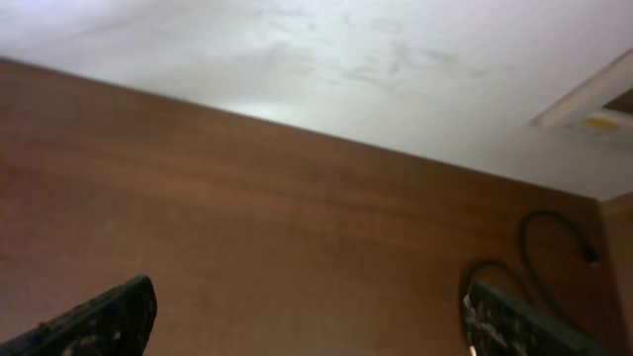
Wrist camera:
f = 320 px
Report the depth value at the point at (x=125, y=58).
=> 42.4 centimetres.
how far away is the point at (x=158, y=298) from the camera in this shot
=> 37.2 centimetres.
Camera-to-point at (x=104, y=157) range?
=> 42.9 centimetres.
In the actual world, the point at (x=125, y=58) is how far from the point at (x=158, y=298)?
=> 31.1 centimetres.
